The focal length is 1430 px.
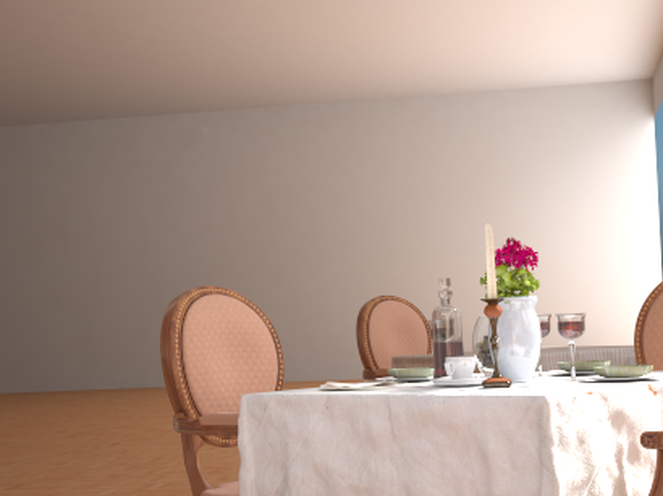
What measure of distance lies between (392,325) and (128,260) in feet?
50.1

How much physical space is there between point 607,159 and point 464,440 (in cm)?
1793

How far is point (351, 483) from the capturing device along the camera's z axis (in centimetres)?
279

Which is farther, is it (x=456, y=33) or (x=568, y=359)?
(x=456, y=33)

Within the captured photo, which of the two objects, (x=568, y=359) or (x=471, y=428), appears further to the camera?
(x=568, y=359)

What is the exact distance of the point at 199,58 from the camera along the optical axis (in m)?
16.9

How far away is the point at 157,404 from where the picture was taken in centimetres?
1596

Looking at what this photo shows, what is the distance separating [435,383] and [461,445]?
1.01ft

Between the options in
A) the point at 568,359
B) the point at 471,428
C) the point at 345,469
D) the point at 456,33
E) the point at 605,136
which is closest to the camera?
the point at 471,428

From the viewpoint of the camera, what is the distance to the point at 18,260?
70.3ft

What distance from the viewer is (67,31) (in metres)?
15.1

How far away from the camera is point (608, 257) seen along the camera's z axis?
20.0 metres

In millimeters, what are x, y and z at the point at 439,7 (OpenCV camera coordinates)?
(1098, -2460, 14796)

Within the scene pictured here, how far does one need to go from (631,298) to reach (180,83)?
6882 mm

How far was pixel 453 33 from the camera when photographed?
53.1 ft

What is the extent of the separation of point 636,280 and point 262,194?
5.45 m

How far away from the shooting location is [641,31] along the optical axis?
1662cm

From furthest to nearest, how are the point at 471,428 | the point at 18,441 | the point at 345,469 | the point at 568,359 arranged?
the point at 18,441 → the point at 568,359 → the point at 345,469 → the point at 471,428

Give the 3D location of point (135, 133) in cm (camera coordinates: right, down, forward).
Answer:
(-290, -169, 2120)

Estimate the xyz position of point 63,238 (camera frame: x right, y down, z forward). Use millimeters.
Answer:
(-3986, -142, 21318)

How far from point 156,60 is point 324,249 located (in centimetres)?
480

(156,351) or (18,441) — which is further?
(156,351)

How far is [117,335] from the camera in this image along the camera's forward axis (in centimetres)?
2112
